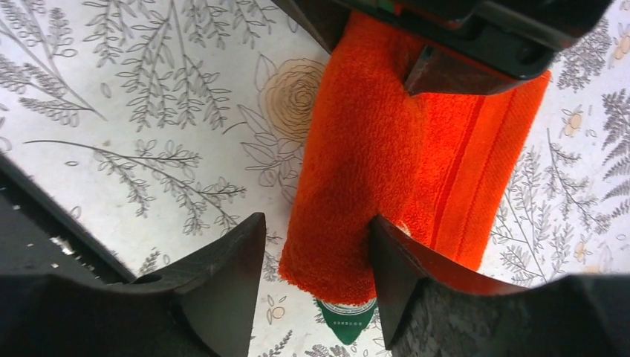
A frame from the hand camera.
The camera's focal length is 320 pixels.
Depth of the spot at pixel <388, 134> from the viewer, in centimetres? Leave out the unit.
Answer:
12.6
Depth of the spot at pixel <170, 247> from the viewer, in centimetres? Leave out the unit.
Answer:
15.4
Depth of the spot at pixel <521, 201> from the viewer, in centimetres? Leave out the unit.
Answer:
22.1
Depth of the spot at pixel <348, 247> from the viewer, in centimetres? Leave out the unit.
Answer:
13.4
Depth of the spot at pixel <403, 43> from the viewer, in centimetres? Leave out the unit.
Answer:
12.6
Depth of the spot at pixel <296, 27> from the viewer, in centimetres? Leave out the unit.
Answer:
14.7
